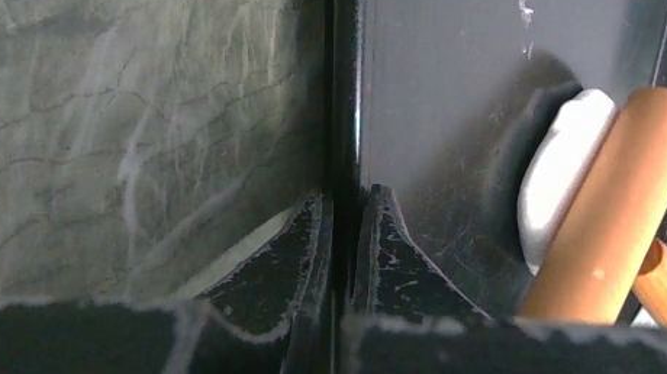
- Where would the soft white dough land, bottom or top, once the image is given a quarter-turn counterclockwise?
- Top.
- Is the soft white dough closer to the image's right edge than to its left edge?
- Yes.
